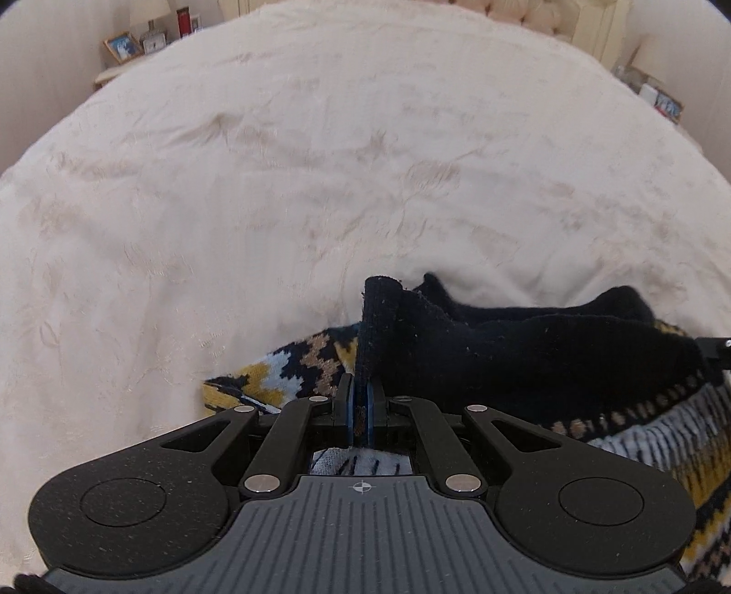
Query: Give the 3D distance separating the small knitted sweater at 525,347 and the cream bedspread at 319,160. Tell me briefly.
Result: Just about 21.6 cm.
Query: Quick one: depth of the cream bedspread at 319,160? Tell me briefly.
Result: 26.7 cm or so.
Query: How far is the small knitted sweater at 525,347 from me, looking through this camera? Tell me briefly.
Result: It's about 16.3 cm away.
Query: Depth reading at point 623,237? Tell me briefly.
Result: It's roughly 24.3 cm from the lens.
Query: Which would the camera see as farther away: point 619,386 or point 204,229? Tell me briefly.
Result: Point 204,229, it's more distant.
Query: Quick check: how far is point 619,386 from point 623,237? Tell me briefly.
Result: Best guess: 16.5 cm.
